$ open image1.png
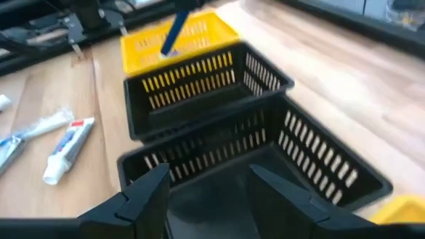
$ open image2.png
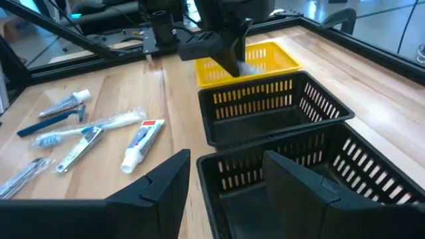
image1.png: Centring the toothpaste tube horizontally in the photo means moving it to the right.
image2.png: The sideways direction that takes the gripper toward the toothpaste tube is left.
